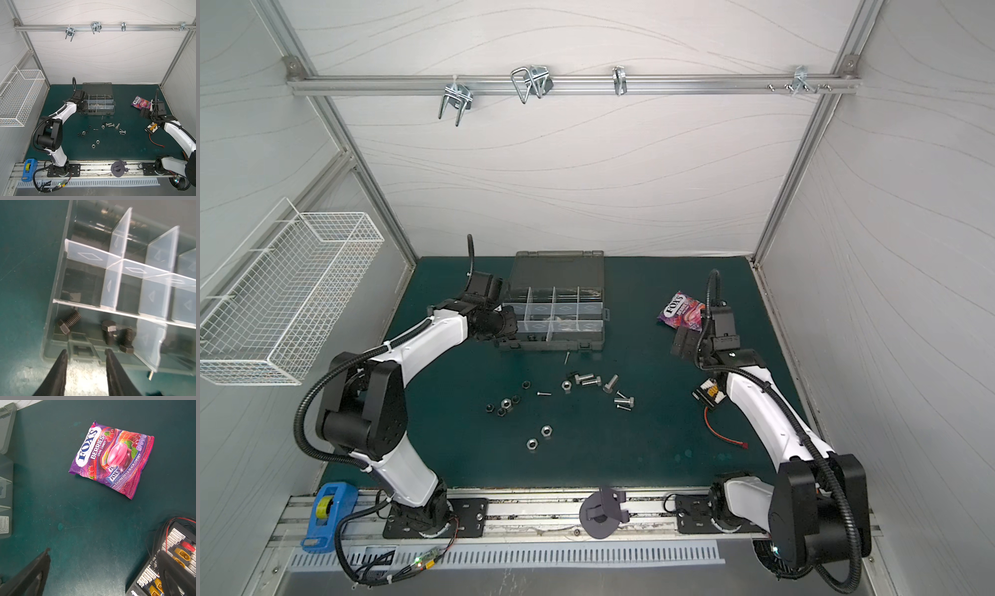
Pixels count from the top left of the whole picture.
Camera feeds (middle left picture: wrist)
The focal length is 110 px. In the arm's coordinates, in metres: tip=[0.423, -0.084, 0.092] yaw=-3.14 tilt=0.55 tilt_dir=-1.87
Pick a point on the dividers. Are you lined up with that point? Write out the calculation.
Dividers: pixel (111, 288)
Where the gripper would land: (75, 332)
Gap right in the image ≈ 0.044 m
Gap up in the image ≈ 0.062 m
Image right, in the arm's axes = (cos(yaw), sin(yaw)) = (cos(-3.14), sin(-3.14)) = (-1.000, -0.002)
Image up, in the arm's axes = (-sin(yaw), cos(yaw)) = (0.002, -1.000)
Move = gap right · image right + gap up · image up = 0.044 · (-1.000, -0.002) + 0.062 · (0.002, -1.000) = (-0.044, -0.062) m
Goal = tip + move = (0.423, -0.084) + (-0.044, -0.062) = (0.379, -0.146) m
Distance to move = √((-0.044)² + (-0.062)²) = 0.076 m
Lined up (within 0.02 m)? 0.076 ≥ 0.02, so no
